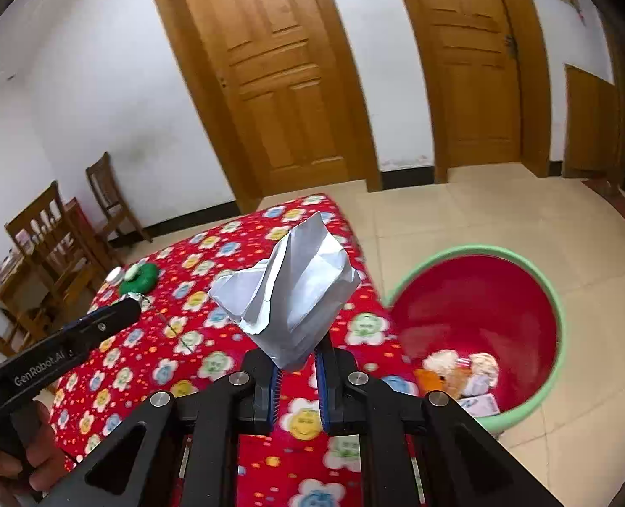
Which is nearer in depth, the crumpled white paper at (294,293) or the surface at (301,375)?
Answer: the crumpled white paper at (294,293)
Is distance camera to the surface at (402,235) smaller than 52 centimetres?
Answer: no
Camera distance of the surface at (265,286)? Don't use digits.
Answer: eight centimetres
